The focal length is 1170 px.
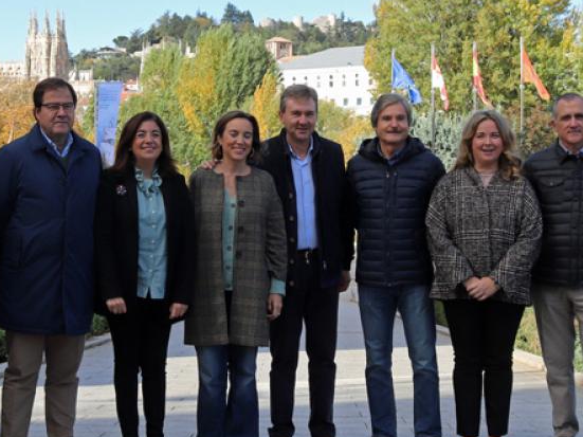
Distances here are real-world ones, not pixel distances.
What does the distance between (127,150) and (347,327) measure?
1375 centimetres

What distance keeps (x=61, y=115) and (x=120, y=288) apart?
0.94 metres

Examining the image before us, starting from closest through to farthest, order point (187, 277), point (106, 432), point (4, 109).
1. point (187, 277)
2. point (106, 432)
3. point (4, 109)

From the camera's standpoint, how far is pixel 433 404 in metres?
6.54

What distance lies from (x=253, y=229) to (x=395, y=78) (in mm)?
29145

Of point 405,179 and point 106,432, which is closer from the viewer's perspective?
point 405,179

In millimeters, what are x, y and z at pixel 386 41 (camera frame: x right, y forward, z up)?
(4006, 49220, 7458)

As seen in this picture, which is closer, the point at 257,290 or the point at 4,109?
the point at 257,290

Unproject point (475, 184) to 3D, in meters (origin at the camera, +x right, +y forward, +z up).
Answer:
(1.00, 6.40, 0.19)

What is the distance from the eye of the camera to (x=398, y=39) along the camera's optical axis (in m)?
48.8

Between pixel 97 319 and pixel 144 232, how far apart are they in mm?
11719

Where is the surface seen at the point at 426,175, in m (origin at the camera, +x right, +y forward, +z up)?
(0.76, 6.59, 0.24)

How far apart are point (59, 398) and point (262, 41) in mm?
70573

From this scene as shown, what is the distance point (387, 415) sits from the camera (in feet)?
21.9

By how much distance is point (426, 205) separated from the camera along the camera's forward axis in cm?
658

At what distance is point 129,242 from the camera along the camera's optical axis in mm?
5995

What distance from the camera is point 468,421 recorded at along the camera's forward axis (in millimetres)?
6486

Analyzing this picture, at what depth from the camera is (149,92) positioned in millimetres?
74630

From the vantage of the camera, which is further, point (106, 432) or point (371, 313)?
point (106, 432)

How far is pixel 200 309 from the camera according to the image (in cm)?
625

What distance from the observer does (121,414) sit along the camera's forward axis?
20.3 feet

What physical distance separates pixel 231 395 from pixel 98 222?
4.01ft

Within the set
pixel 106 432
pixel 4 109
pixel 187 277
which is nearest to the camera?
pixel 187 277
